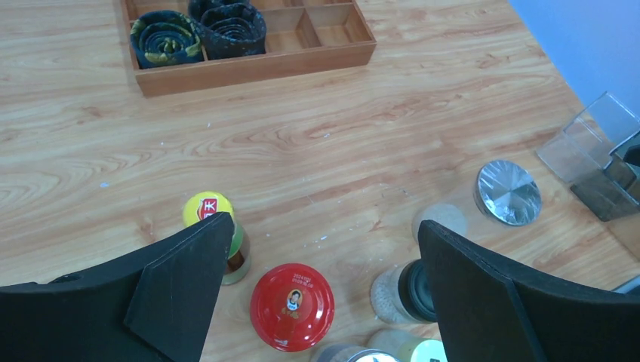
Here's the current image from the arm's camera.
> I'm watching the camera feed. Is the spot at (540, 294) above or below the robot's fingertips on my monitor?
below
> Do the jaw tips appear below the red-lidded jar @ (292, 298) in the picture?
no
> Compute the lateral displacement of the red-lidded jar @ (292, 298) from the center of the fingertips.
left by 2.5 centimetres
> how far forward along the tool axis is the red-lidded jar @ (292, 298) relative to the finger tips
1.2 centimetres
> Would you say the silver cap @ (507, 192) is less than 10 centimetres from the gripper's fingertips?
no
